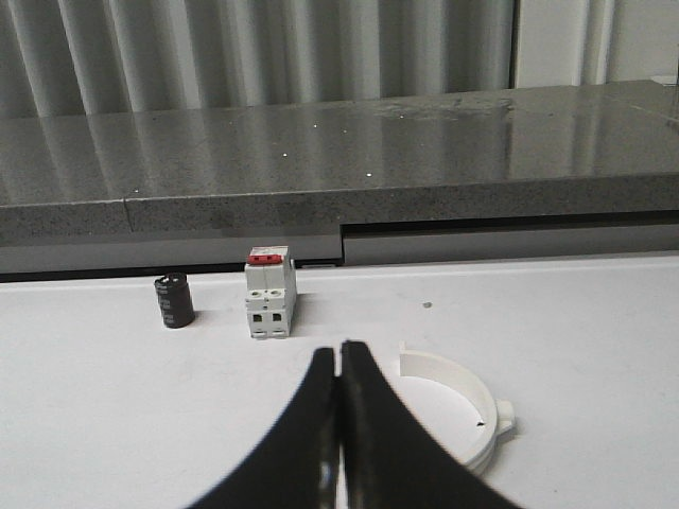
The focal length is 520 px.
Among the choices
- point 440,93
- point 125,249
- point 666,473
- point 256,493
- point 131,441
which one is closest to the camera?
point 256,493

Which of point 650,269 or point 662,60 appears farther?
point 662,60

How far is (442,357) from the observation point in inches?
15.82

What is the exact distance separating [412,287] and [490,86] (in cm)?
71.2

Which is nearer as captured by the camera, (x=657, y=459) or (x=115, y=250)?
(x=657, y=459)

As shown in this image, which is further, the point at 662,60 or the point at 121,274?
the point at 662,60

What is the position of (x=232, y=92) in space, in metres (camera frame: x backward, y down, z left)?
(-1.144, -0.326, 0.225)

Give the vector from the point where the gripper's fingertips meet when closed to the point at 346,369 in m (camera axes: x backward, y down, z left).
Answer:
(0.017, -0.008, 0.001)

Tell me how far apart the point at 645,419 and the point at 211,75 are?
100.9 cm

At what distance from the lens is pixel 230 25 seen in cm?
107.5

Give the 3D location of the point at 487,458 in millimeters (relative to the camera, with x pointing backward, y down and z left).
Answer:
(-329, 135, -94)

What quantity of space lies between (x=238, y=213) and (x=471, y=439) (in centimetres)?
33.0

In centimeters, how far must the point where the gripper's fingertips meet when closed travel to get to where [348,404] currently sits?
2.8

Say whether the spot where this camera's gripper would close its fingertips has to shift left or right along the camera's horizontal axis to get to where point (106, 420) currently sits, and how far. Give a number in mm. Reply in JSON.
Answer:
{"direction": "left", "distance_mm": 175}

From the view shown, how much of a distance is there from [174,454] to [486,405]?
0.216 m

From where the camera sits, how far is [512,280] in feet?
1.781

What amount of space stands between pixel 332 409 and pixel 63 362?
1.495ft

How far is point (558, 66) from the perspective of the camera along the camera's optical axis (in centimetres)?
108.0

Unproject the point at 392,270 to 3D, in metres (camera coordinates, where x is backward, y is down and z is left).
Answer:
(-0.581, 0.032, -0.062)

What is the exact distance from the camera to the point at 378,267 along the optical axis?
0.588m

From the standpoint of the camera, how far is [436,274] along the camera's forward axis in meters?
0.566

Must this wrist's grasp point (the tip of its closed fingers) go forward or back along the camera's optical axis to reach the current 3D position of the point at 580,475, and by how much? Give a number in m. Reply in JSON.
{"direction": "forward", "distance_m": 0.203}

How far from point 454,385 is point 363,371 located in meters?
0.322

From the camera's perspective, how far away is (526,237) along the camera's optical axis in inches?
22.75

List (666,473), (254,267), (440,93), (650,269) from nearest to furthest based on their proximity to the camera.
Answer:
(666,473) → (254,267) → (650,269) → (440,93)

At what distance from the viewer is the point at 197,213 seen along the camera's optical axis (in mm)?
562

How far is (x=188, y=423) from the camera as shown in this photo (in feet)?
1.263
